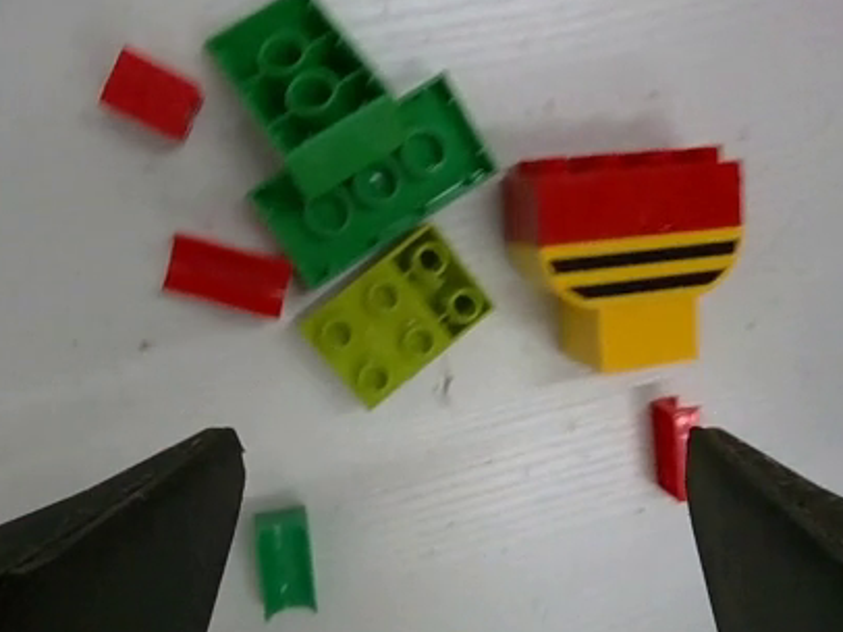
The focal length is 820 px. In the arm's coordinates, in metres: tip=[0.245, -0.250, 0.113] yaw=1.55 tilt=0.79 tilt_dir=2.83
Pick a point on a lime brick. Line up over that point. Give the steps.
Lime brick: at (401, 317)
Where the gripper would land: (387, 377)
Offset right in the picture ≈ 0.005 m
Offset up in the picture ≈ 0.016 m
Picture right, in the arm's axes = (cos(yaw), sin(yaw)) = (cos(1.55), sin(1.55)) = (0.021, 1.000)
Picture up, in the arm's axes = (-sin(yaw), cos(yaw)) = (-1.000, 0.021)
Move = offset right × picture right + offset up × picture up = 0.005 × (0.021, 1.000) + 0.016 × (-1.000, 0.021) = (-0.016, 0.005) m
Goal = tip + move = (0.245, -0.250) + (-0.016, 0.005) = (0.229, -0.245) m
Length of the move = √((-0.016)² + 0.005²) = 0.017 m
Lined up before the move (within 0.02 m)? 0.017 < 0.02, so yes
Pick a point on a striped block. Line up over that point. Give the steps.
Striped block: at (626, 246)
Where the gripper would land: (387, 377)
Offset right in the picture ≈ 0.066 m
Offset up in the picture ≈ 0.035 m
Picture right, in the arm's axes = (cos(yaw), sin(yaw)) = (cos(1.55), sin(1.55)) = (0.021, 1.000)
Picture up, in the arm's axes = (-sin(yaw), cos(yaw)) = (-1.000, 0.021)
Move = offset right × picture right + offset up × picture up = 0.066 × (0.021, 1.000) + 0.035 × (-1.000, 0.021) = (-0.034, 0.067) m
Goal = tip + move = (0.245, -0.250) + (-0.034, 0.067) = (0.211, -0.183) m
Length of the move = √((-0.034)² + 0.067²) = 0.075 m
Lined up before the move (within 0.02 m)? 0.075 ≥ 0.02, so no
